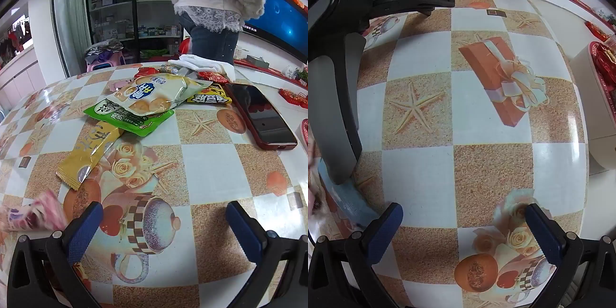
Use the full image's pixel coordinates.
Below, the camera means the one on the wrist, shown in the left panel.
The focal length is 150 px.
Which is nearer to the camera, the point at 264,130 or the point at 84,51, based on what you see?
the point at 264,130

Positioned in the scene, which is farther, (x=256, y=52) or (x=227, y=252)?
(x=256, y=52)

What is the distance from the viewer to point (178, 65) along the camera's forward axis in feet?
0.914

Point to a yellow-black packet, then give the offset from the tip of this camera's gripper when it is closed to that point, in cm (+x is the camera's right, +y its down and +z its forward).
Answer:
(208, 97), offset (7.3, -12.9, 7.3)

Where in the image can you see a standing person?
(212, 30)

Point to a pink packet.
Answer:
(30, 215)

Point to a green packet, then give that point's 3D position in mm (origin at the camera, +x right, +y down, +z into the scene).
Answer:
(130,116), at (-30, -47, 177)

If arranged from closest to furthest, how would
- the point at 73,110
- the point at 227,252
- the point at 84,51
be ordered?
1. the point at 227,252
2. the point at 73,110
3. the point at 84,51

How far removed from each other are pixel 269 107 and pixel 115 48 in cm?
115.6

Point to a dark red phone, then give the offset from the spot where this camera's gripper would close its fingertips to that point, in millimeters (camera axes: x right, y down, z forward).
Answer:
(262, 116), offset (157, -103, 46)

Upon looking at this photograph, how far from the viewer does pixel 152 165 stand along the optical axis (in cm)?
14.7

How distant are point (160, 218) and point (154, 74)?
0.206 meters

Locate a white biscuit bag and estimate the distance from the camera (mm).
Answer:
[153,95], 184 mm

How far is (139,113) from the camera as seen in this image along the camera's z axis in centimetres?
17.2

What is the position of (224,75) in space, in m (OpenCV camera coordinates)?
(0.144, -0.167, 0.249)

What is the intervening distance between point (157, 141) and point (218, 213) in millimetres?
101

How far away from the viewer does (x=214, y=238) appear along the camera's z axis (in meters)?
0.098

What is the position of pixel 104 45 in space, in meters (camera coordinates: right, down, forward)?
(-0.399, -0.843, 0.851)

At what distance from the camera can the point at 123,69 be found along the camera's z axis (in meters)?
0.341

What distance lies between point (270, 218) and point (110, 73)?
0.431m

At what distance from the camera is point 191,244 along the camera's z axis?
0.321 feet

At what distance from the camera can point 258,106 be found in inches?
7.50

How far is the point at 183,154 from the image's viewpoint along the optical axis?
154 millimetres
